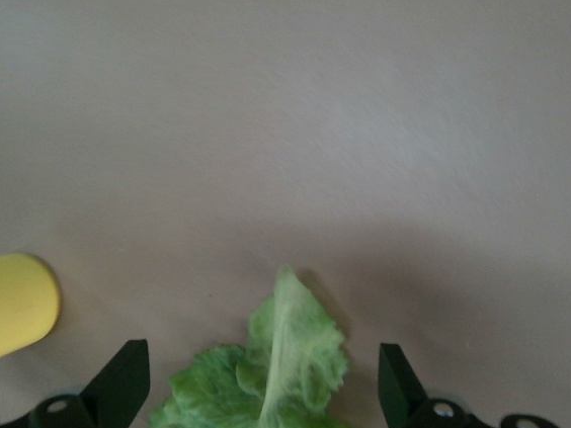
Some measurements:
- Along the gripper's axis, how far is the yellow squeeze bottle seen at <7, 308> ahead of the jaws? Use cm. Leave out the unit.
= 6.9
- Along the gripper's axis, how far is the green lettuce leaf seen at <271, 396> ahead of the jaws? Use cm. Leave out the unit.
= 4.1
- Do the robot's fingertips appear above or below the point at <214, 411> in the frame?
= Above.
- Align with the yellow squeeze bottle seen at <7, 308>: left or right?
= left
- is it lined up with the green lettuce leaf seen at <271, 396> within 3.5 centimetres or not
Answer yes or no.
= No.
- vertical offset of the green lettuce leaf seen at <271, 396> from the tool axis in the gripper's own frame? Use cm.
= 4.5 down
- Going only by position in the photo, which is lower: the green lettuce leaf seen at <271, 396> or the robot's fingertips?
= The green lettuce leaf seen at <271, 396>.
